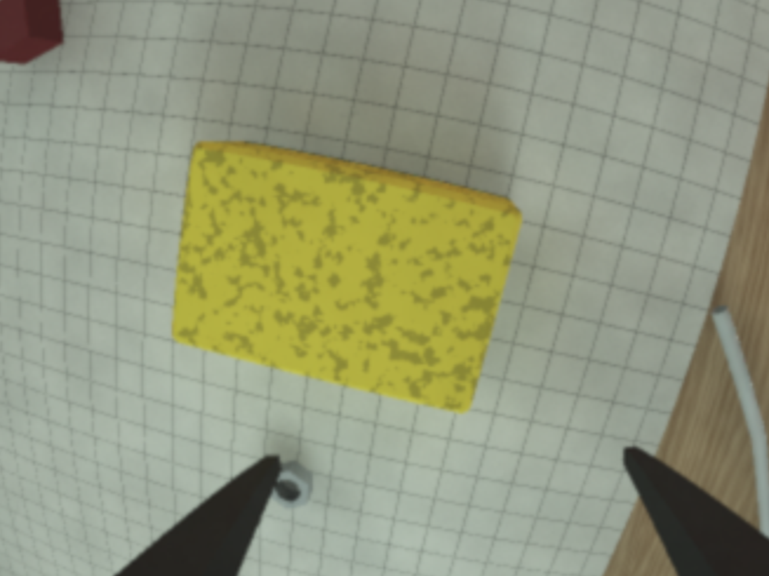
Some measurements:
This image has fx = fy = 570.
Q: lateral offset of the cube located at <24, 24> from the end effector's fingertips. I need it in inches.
left: 5.9 inches
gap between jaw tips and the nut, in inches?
4.5 inches
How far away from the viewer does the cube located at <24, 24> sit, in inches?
5.4 inches
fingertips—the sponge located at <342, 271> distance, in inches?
2.3 inches
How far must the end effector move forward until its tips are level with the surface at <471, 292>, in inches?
1.3 inches
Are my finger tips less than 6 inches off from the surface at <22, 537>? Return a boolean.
false
